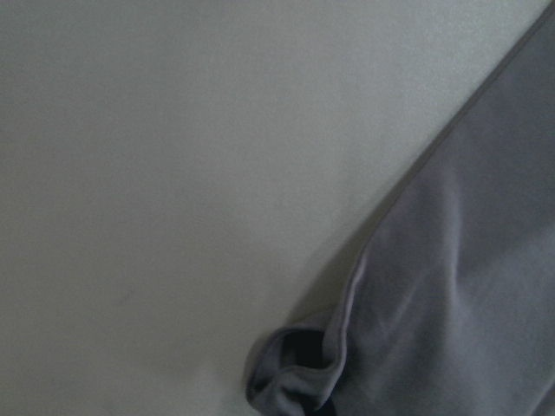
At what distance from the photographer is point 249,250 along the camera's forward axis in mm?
153

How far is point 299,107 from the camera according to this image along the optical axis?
15.6cm

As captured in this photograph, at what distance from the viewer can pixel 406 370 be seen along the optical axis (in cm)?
15.4

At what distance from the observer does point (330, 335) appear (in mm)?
150

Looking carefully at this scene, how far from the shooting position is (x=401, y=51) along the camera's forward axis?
162 mm

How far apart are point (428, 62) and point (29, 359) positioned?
188mm

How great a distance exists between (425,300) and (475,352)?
1.15 inches

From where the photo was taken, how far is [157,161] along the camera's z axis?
0.149 m

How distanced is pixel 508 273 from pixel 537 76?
8.3 cm

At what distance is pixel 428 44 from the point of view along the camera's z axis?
0.536 feet

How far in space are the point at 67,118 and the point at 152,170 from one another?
0.035m

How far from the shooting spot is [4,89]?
0.471 ft

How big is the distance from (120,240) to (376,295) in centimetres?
9.8

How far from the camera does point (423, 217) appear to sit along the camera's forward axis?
0.518ft

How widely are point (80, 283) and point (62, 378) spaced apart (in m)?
0.034

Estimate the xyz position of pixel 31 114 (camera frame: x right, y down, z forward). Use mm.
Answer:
(-88, -34, 144)

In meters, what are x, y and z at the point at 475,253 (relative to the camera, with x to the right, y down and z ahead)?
(0.079, 0.017, 0.160)

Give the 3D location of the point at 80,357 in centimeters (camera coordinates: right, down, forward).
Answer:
(-7.1, 5.3, 14.4)
